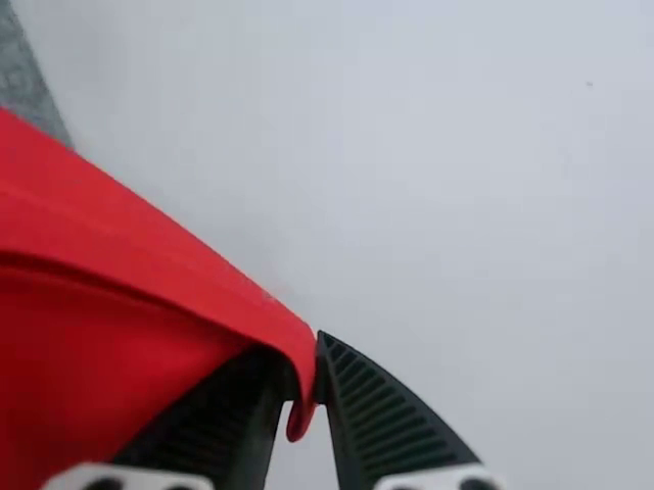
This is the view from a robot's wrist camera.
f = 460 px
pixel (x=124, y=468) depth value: 7.2 centimeters
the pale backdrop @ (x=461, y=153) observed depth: 25.1 centimeters
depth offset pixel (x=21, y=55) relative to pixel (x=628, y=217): 3.8 centimeters
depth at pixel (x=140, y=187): 31.2 centimeters
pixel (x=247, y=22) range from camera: 25.9 centimeters
